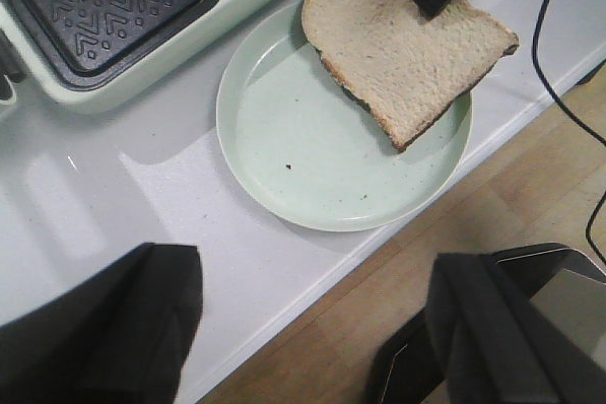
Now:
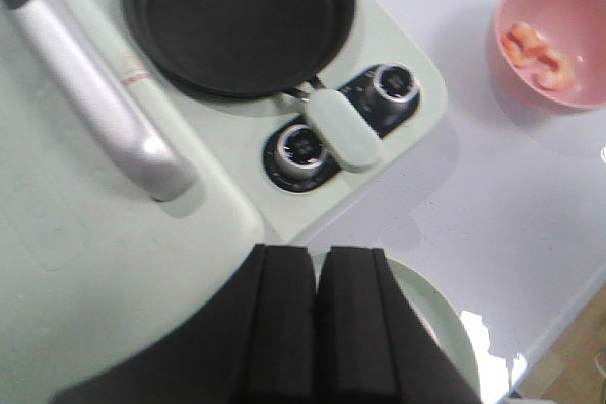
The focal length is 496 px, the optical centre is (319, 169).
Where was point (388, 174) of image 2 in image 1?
out of view
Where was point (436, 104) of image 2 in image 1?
out of view
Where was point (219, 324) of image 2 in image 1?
on the gripper
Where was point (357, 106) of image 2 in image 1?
out of view
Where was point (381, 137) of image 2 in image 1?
out of view
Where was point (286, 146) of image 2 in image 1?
out of view
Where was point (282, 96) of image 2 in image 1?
out of view
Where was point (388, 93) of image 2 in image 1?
out of view
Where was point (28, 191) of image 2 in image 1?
out of view
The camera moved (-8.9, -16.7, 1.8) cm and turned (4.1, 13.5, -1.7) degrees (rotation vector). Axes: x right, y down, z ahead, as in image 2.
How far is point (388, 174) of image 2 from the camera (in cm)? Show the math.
Match in image 1: out of view, so can't triangulate
Estimated depth ≈ 41.7 cm
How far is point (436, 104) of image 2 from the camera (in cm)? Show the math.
Match in image 1: out of view, so can't triangulate
Estimated depth ≈ 37.9 cm
